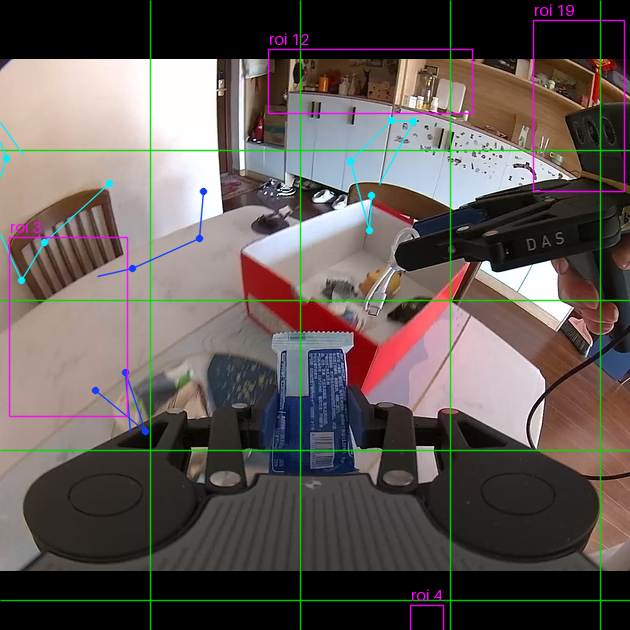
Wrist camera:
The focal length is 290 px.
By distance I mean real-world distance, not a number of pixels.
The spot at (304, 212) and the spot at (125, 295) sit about 2117 millimetres from each other.
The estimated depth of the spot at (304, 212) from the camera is 2349 millimetres.
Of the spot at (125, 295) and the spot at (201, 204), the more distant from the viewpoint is the spot at (201, 204).
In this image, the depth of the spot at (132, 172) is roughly 909 millimetres.
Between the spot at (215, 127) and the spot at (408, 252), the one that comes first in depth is the spot at (408, 252).
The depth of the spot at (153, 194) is 1045 millimetres.
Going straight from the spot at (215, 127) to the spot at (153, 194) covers 413 millimetres.
